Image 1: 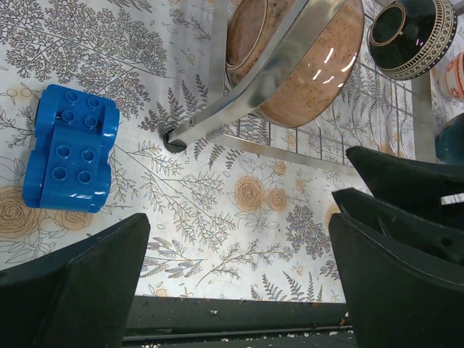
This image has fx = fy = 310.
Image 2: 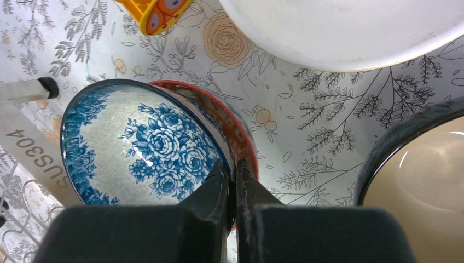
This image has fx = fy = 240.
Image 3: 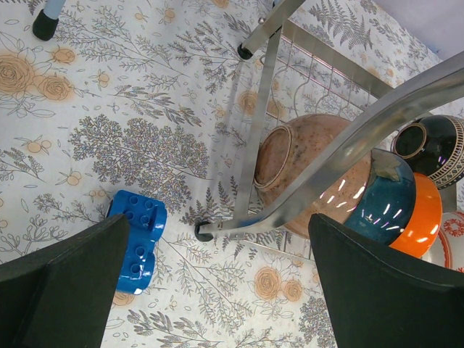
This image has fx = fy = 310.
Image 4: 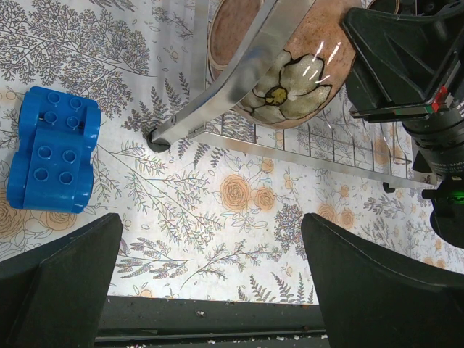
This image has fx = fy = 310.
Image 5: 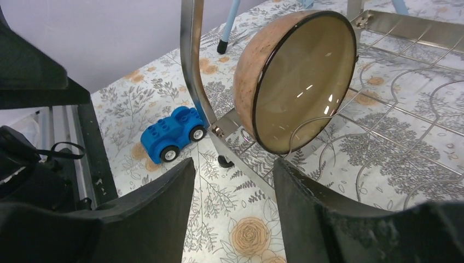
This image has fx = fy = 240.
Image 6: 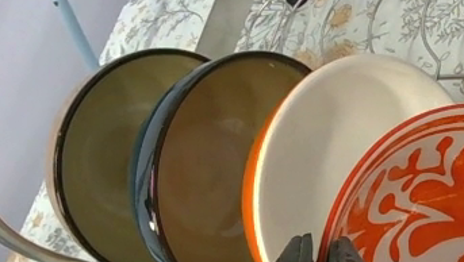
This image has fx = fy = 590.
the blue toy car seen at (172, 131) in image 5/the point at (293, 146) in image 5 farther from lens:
the blue toy car seen at (172, 131) in image 5
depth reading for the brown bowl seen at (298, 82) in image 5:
0.252 m
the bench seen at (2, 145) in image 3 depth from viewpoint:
0.286 m
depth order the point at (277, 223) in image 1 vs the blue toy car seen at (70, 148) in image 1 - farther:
the point at (277, 223) in image 1
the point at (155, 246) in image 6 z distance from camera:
0.253 m
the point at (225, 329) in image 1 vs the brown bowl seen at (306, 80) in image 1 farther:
the point at (225, 329) in image 1
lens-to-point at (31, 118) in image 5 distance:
0.507 m
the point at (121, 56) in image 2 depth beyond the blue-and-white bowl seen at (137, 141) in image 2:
0.040 m
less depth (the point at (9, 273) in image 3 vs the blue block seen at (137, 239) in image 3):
the point at (9, 273) in image 3
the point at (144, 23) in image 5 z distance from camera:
0.540 m
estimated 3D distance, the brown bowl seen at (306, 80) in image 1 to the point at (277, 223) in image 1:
0.190 m
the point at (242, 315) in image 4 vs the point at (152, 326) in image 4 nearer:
the point at (152, 326) in image 4
